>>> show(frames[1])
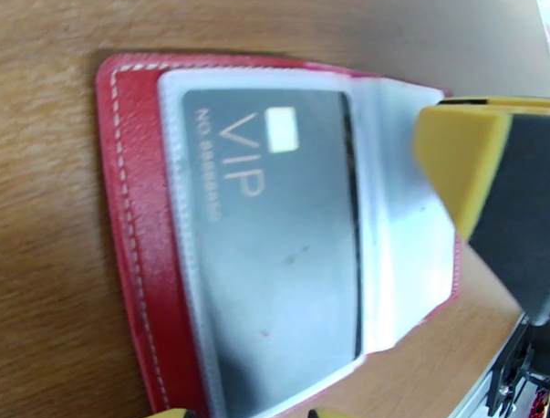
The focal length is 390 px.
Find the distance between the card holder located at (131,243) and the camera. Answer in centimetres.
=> It's 8.0 centimetres away.
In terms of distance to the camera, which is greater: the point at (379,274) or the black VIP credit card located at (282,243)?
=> Farther: the point at (379,274)
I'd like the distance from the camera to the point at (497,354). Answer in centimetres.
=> Close to 26.0 centimetres.
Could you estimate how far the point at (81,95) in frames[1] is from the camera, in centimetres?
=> Close to 7.4 centimetres.
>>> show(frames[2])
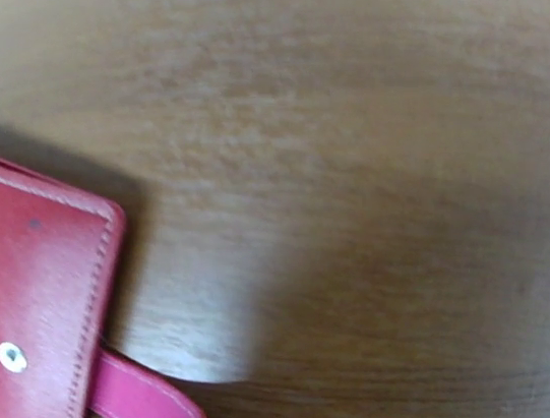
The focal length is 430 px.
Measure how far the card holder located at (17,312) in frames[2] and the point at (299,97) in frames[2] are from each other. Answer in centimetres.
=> Roughly 9.8 centimetres.
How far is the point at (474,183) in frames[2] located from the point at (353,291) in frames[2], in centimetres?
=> Somewhere around 3.9 centimetres.
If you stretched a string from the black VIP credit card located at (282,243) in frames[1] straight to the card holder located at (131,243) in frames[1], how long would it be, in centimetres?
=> Around 4.0 centimetres, point to point.
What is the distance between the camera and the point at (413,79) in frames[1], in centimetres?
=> It's roughly 14.8 centimetres from the lens.
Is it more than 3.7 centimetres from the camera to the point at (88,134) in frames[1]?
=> Yes
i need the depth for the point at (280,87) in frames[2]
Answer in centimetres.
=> It's roughly 10.2 centimetres from the lens.
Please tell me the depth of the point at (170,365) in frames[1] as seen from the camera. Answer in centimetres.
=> Its depth is about 8.7 centimetres.
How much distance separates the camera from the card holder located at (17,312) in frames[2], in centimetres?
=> Looks like 10.5 centimetres.
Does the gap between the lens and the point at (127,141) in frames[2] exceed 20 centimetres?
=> No
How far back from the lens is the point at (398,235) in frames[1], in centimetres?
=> It's roughly 13.5 centimetres from the lens.
